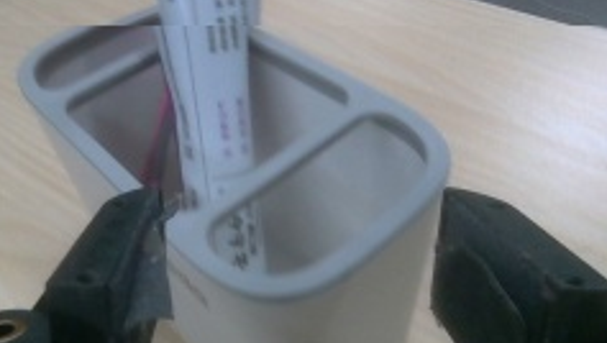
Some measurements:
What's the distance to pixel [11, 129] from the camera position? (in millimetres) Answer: about 341 mm
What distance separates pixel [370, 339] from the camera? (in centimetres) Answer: about 17.1 cm
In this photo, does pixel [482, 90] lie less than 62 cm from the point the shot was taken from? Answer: yes
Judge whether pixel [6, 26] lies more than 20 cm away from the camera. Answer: yes
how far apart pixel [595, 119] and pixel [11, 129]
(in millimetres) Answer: about 350 mm
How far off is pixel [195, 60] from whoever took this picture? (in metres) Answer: about 0.182 m
